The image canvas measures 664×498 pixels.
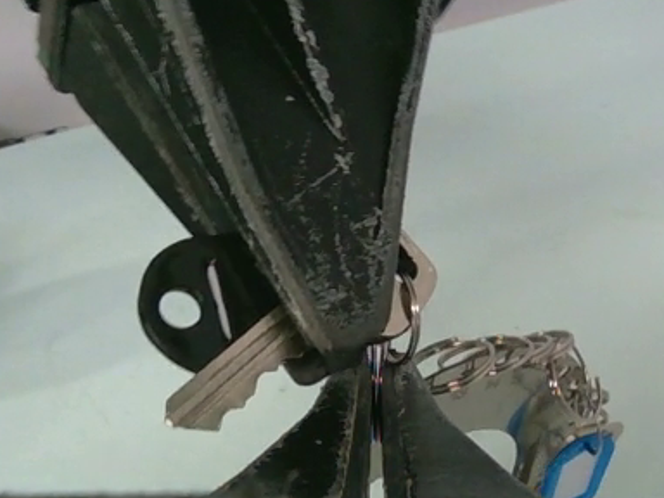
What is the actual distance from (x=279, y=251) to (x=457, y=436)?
37 millimetres

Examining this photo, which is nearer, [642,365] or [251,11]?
[251,11]

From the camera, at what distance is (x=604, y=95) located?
0.65 meters

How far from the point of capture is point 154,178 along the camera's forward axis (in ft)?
0.44

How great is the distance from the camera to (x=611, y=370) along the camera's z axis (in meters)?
0.47

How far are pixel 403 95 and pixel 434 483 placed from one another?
0.240 feet

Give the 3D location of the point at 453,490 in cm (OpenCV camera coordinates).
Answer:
(1.3, 2.6, 7.8)

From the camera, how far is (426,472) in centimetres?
8.3

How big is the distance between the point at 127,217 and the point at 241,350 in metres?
0.53

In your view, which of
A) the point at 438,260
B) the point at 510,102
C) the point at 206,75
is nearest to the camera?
the point at 206,75

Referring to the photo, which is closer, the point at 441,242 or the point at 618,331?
the point at 618,331

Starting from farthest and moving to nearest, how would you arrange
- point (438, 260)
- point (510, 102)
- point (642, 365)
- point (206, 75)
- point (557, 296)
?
point (510, 102)
point (438, 260)
point (557, 296)
point (642, 365)
point (206, 75)

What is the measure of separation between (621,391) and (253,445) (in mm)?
235

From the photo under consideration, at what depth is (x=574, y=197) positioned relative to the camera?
573 mm

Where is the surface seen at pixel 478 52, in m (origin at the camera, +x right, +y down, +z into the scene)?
(0.141, -0.188, 0.714)

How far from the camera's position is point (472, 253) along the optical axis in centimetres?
54.7

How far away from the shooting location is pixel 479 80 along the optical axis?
2.243ft

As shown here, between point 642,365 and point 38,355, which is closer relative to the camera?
point 642,365

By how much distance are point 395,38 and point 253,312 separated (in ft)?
0.18

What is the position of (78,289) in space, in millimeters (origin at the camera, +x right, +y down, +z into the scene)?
(-189, 31, 570)

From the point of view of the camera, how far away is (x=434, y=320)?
1.677 ft

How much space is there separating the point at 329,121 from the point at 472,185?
48.5 centimetres

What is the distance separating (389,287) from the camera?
0.384 feet
